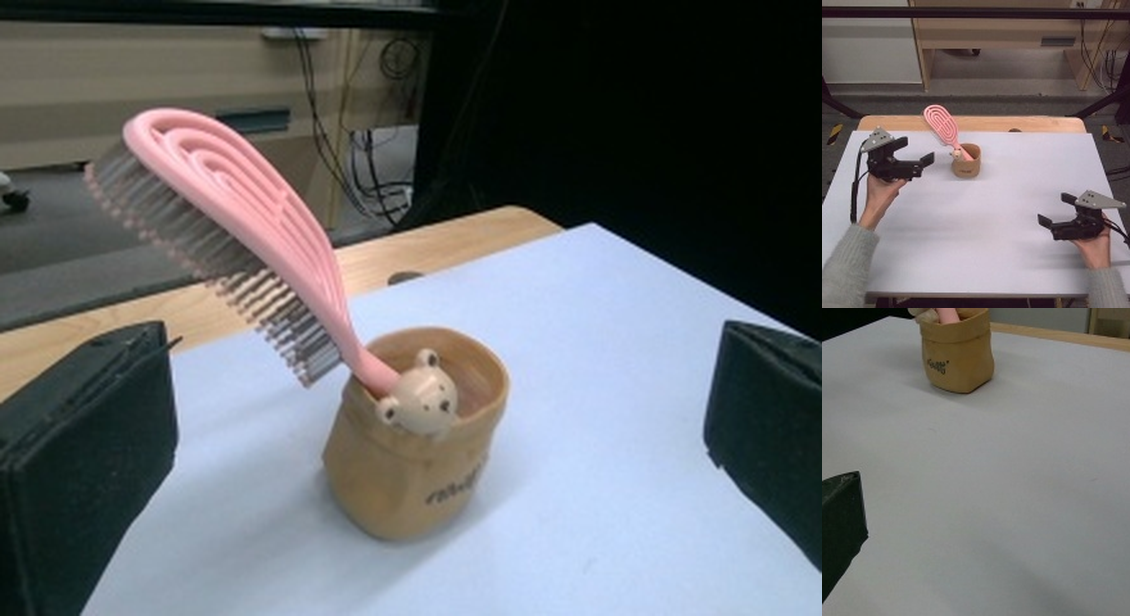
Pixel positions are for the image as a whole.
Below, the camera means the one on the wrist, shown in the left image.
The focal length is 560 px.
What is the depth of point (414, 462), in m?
0.242
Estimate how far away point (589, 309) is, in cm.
48.0
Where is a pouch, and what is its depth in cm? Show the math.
Location: (412, 488)
Edges: (342, 408), (488, 459)
Size in the image = √((488 - 342)² + (459 - 408)²) = 155 px
Real size ≈ 7.5 cm
Depth = focal length · real size / size in the image = 560 · 7.5 / 155 = 27.1 cm
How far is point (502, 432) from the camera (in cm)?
34.6
